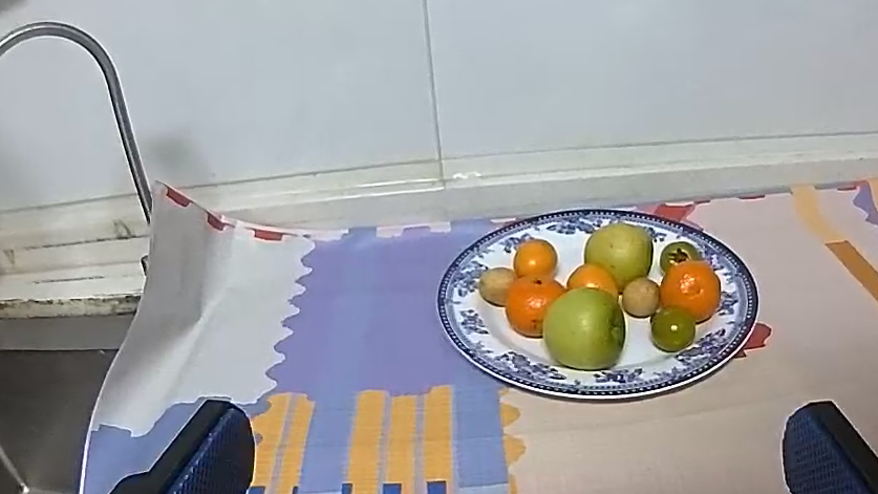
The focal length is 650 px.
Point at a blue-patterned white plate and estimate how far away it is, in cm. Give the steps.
Pixel: (475, 326)
Edges: (439, 304), (756, 304)
Size in pixels = 756 − 439 = 317 px
Real size ≈ 21.6 cm
Distance = focal length × real size ÷ size in pixels = 650 × 21.6 ÷ 317 = 44.3 cm
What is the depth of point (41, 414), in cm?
38.0
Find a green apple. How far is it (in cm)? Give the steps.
Pixel: (586, 322)
Edges: (543, 329), (625, 329)
Size in pixels = 625 − 543 = 82 px
Real size ≈ 4.8 cm
Distance = focal length × real size ÷ size in pixels = 650 × 4.8 ÷ 82 = 38.0 cm
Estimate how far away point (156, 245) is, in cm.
41.4
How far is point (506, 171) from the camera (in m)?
0.539
